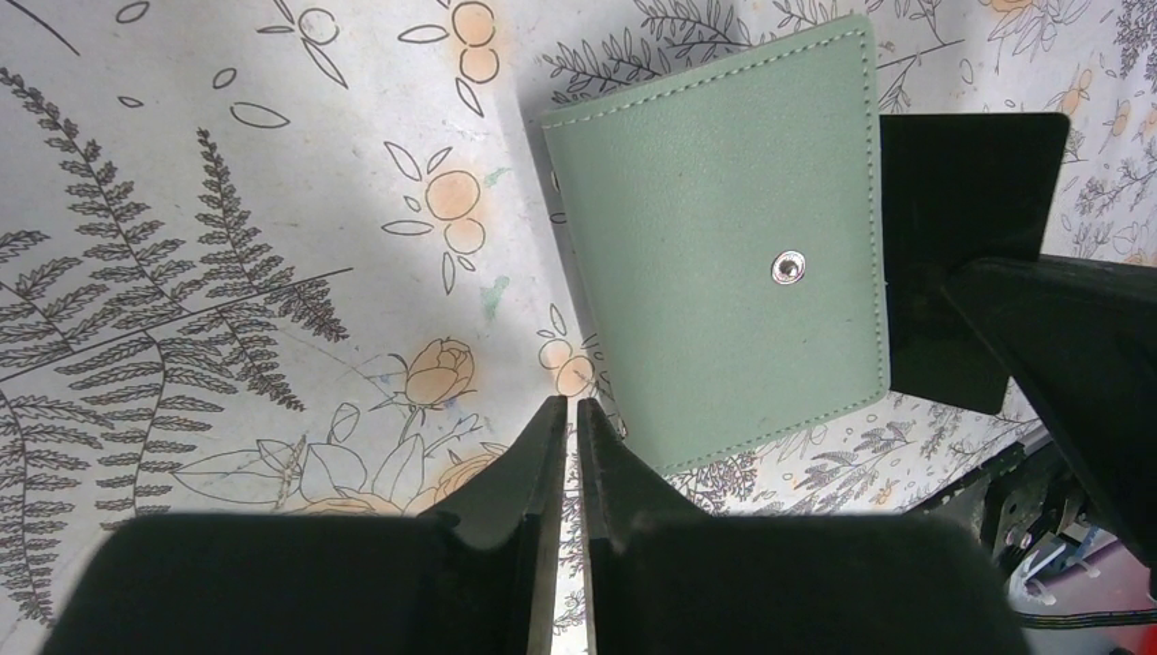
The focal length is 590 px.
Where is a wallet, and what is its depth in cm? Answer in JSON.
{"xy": [716, 163], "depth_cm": 13.2}
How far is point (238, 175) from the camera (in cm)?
11.4
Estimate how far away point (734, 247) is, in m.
0.141
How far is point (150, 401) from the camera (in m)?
0.120
